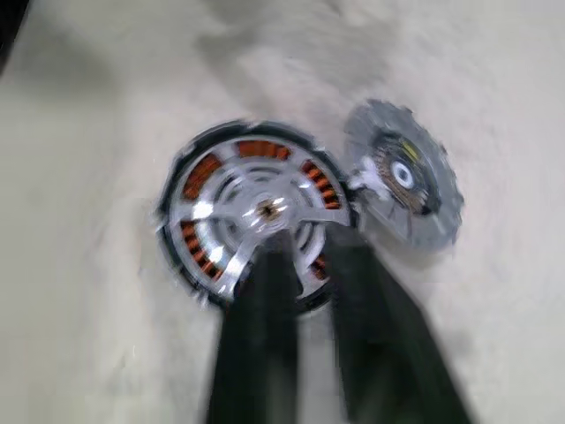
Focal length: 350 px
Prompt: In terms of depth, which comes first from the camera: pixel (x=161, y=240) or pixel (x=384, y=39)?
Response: pixel (x=161, y=240)

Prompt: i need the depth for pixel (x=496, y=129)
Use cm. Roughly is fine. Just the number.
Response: 26

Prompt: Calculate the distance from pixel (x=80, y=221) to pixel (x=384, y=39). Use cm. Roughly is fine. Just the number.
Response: 24

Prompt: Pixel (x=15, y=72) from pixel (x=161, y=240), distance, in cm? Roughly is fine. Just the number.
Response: 12

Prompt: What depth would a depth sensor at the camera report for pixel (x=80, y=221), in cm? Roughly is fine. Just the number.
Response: 16

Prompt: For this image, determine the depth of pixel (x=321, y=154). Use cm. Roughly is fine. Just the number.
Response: 16

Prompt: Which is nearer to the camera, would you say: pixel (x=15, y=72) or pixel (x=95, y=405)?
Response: pixel (x=95, y=405)

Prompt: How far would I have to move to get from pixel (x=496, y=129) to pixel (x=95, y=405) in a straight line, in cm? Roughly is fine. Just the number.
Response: 30

